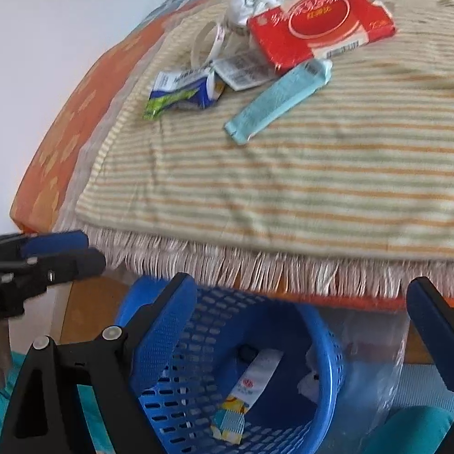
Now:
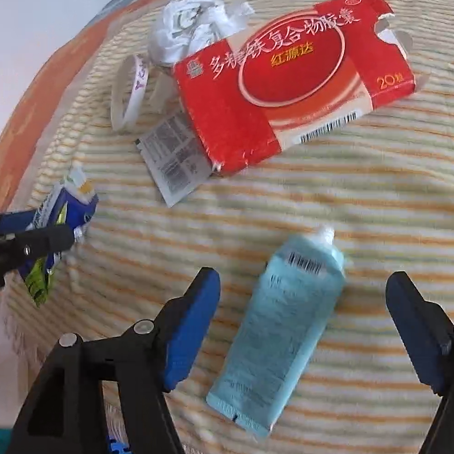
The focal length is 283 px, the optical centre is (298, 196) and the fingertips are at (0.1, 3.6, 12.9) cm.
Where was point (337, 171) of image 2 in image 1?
[349, 68]
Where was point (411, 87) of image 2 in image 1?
[392, 28]
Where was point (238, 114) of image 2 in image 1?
[289, 41]
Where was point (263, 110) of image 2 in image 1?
[304, 39]
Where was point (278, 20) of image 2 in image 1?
out of view
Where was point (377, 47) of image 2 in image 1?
[369, 7]
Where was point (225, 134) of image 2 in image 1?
[282, 51]
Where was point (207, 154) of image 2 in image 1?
[271, 61]
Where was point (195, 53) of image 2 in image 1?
[261, 13]
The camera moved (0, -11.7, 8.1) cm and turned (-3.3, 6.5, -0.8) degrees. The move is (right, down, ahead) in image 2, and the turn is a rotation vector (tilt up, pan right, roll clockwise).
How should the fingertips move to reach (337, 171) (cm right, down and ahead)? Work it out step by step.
In image 1: (349, 68)
Lens distortion: too large to triangulate
Depth ~ 15.4 cm
Right of the camera = (x - centre x) * depth / focal length = (337 - 298) * 15.4 / 283 = 2.1 cm
Down from the camera = (y - centre y) * depth / focal length = (171 - 196) * 15.4 / 283 = -1.4 cm
Offset = (right, down, depth) - fingertips = (2.1, -1.4, 15.4) - (0.1, 3.6, 12.9) = (2.0, -5.0, 2.5) cm
Would the fingertips close on that exact spot? no
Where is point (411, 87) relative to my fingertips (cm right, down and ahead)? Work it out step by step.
In image 1: (392, 28)
Lens distortion: too large to triangulate
Depth ~ 16.1 cm
Right of the camera ~ 7.2 cm
Down from the camera ~ -7.0 cm
Offset = (right, down, depth) - fingertips = (7.2, -7.0, 16.1) - (0.1, 3.6, 12.9) = (7.1, -10.6, 3.2) cm
Would the fingertips close on that exact spot? no
